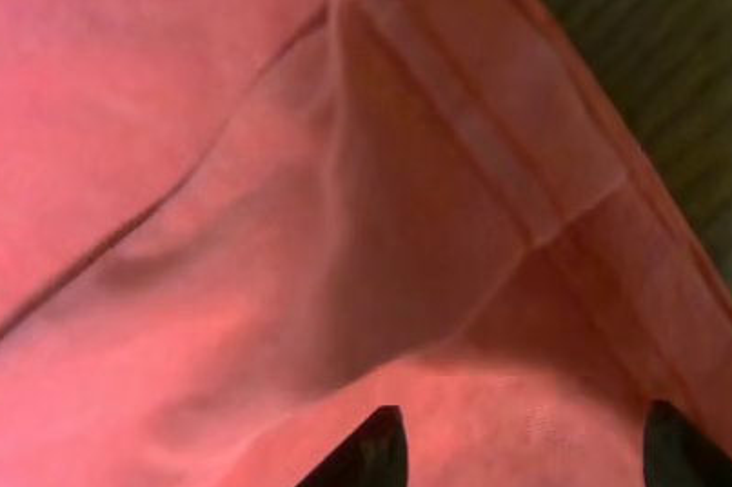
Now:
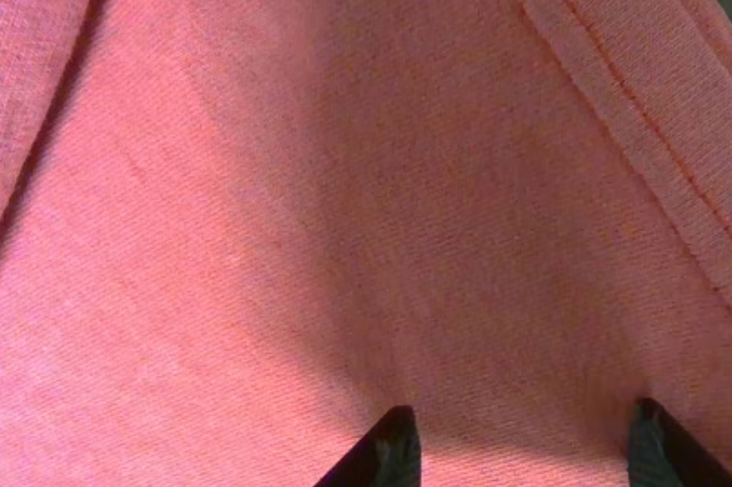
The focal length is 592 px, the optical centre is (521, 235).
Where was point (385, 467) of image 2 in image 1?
on the gripper
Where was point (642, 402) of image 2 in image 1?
on the gripper
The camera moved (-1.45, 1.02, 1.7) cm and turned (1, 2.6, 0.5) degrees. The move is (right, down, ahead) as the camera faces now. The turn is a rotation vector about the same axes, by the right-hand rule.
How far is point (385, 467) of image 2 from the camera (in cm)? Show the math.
In image 1: it moves with the camera, so can't triangulate
Depth ≈ 7.2 cm
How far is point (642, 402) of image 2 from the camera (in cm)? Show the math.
In image 1: it moves with the camera, so can't triangulate
Depth ≈ 9.3 cm
